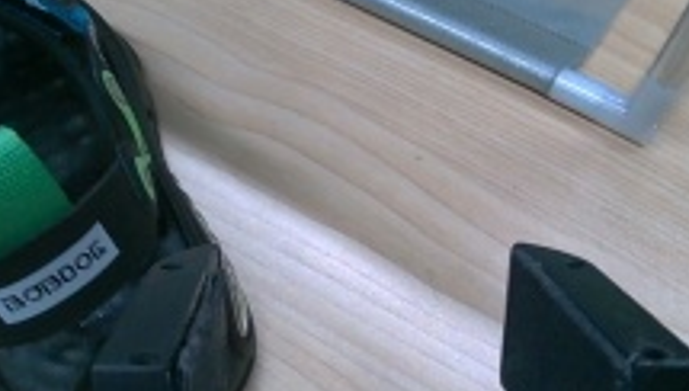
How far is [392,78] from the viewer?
0.252m

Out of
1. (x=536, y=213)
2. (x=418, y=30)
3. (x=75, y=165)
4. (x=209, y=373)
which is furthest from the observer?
(x=418, y=30)

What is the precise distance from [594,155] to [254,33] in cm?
12.7

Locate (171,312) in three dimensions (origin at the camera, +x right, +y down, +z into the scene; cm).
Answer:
(-2.1, 1.4, 8.1)

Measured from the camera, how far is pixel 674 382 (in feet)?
0.233

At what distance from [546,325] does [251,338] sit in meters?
0.121

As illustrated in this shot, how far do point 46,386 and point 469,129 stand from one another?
154 mm

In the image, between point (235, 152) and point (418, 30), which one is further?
point (418, 30)

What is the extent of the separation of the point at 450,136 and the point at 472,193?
0.077 ft

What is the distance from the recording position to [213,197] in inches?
8.89

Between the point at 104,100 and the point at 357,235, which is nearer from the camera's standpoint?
the point at 104,100

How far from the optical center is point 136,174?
0.146 metres

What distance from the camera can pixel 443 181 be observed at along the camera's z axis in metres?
0.230

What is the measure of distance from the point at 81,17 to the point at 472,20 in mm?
144

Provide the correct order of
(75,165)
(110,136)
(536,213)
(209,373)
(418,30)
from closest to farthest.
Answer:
1. (209,373)
2. (110,136)
3. (75,165)
4. (536,213)
5. (418,30)

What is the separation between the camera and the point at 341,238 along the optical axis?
21.8cm

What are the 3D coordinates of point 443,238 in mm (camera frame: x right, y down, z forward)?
(31, 14, 218)

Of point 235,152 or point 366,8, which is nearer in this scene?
point 235,152

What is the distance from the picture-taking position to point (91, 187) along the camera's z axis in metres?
0.136

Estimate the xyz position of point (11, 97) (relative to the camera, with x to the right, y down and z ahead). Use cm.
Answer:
(-10.7, -3.1, 22.1)

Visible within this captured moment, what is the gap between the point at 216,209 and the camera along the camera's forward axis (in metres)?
0.224

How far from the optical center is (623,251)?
21.7cm

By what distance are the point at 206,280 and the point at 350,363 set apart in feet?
0.375
